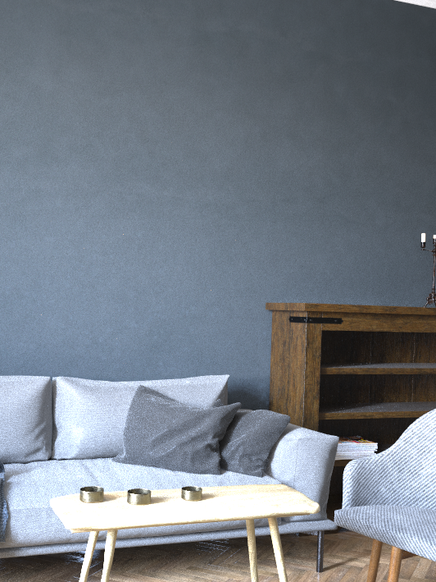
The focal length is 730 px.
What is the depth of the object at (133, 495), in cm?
217.5
